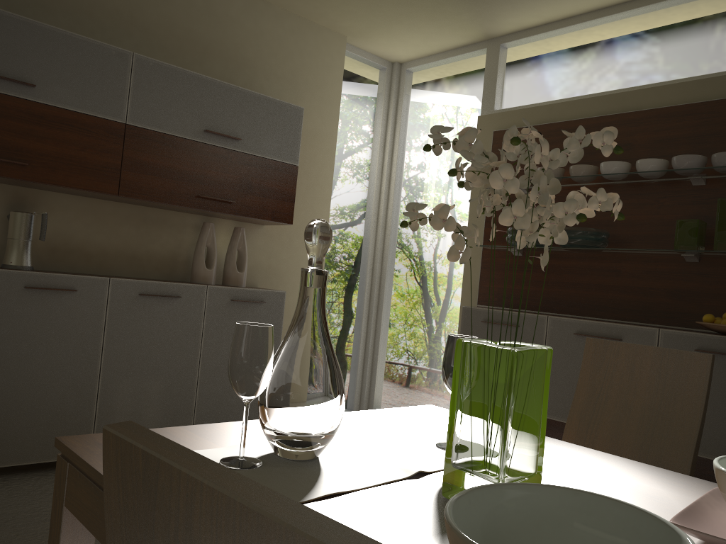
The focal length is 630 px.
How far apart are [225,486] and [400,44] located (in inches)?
197

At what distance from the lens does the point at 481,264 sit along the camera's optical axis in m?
4.33

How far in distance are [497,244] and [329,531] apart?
413 cm

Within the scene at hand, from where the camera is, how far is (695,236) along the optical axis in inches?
123

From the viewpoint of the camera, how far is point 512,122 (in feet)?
14.1

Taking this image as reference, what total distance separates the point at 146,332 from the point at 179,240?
0.72 m

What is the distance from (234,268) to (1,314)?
4.49ft

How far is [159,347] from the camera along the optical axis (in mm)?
3583

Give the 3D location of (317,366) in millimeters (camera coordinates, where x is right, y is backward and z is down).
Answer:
(-79, -1080, 163)

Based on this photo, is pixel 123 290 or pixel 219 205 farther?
pixel 219 205

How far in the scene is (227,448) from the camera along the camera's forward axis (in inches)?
44.7

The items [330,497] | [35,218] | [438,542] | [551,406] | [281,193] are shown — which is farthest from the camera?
[281,193]

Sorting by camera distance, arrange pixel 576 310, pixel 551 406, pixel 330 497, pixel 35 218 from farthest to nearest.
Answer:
1. pixel 576 310
2. pixel 551 406
3. pixel 35 218
4. pixel 330 497

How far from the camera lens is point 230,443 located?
118 cm

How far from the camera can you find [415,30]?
15.0 feet

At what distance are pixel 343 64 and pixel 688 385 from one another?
3817 mm

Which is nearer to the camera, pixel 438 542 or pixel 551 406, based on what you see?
pixel 438 542

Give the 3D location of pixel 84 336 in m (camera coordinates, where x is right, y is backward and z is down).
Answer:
(-1.46, -3.30, 0.34)

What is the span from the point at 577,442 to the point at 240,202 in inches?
105

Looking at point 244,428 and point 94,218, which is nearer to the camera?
point 244,428

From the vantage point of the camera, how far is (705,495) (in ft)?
3.30

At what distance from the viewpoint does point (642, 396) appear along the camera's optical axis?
5.68ft

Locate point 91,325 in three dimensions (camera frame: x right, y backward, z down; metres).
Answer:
(-1.44, -3.32, 0.28)
